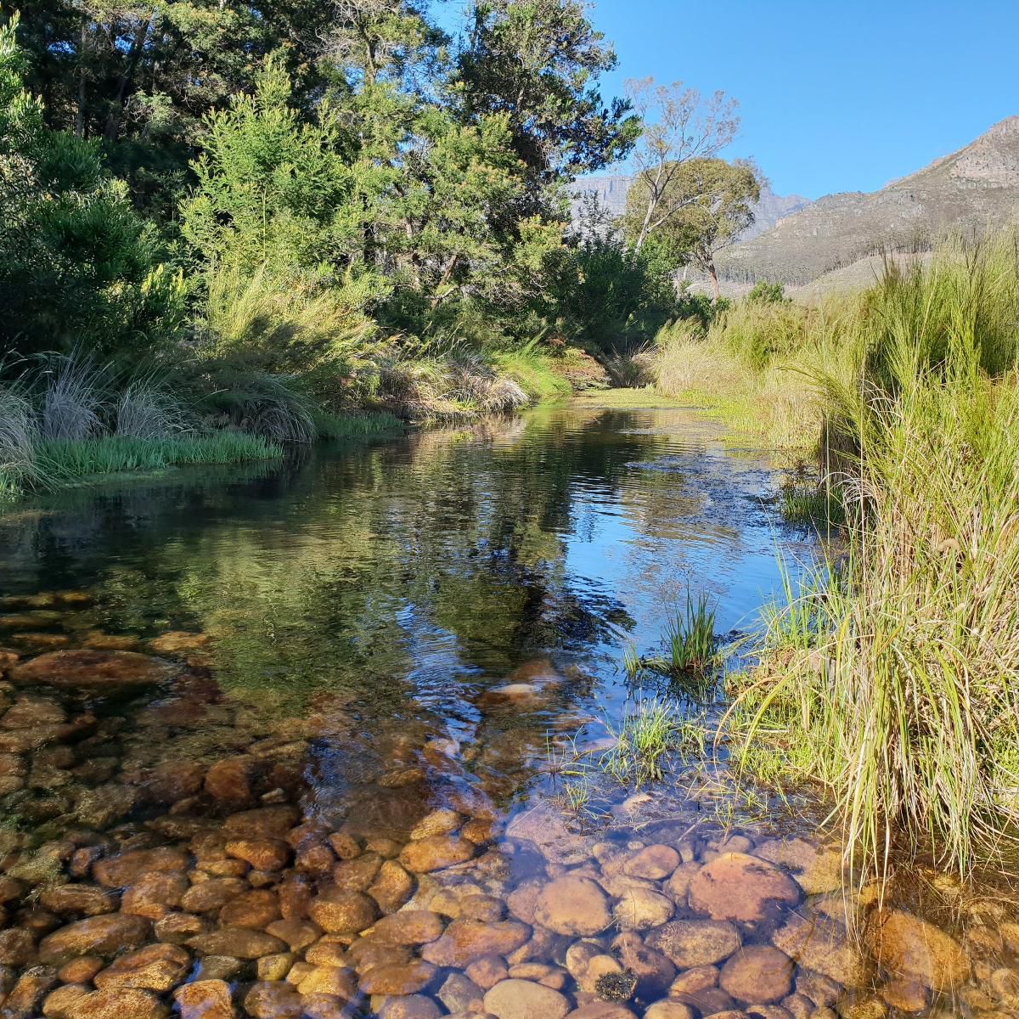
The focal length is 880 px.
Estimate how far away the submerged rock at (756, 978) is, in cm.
223.6
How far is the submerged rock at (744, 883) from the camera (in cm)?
256.6
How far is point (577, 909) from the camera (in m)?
2.50
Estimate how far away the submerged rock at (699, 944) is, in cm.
236.5
